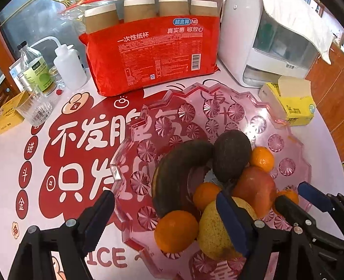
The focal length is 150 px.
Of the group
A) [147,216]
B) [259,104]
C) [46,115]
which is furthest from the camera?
[46,115]

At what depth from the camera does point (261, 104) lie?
20.8 centimetres

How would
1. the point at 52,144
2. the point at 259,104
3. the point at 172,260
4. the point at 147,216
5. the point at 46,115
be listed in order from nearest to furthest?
the point at 172,260 → the point at 147,216 → the point at 259,104 → the point at 52,144 → the point at 46,115

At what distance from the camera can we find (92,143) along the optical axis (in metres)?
0.239

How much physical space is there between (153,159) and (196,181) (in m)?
0.068

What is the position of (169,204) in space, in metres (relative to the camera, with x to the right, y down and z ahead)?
(-0.002, 0.068, 0.151)

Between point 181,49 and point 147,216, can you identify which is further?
point 181,49

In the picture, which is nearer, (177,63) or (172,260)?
(172,260)

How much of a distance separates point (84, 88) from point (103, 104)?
0.099m

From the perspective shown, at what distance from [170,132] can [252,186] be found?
13.0 centimetres

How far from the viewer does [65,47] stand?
0.230 meters

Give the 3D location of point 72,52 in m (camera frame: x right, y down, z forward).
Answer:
(-0.224, -0.210, 0.249)

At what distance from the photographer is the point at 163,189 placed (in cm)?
15.5

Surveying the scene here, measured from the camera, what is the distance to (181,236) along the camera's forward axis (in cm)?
11.1

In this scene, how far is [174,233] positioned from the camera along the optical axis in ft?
0.360

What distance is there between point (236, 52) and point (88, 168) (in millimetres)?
368

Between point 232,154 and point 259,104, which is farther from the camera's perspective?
point 259,104

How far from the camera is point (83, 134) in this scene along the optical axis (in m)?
0.248

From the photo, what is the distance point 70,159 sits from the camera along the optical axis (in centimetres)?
22.1

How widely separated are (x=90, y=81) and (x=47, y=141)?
0.186 meters

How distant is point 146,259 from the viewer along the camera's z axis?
104mm

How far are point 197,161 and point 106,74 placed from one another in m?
0.217

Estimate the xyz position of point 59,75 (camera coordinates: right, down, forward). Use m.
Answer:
(-0.292, -0.180, 0.291)
